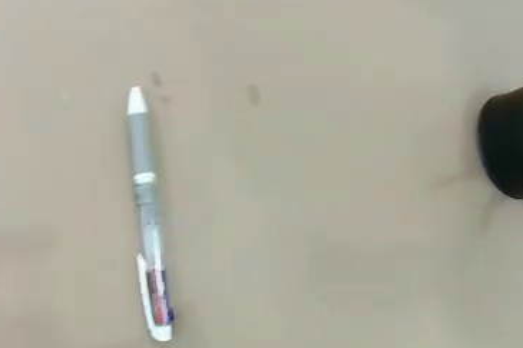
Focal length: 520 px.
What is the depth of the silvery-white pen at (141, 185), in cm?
29.1
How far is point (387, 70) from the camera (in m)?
0.325
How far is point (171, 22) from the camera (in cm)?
29.7
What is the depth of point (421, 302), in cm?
32.0
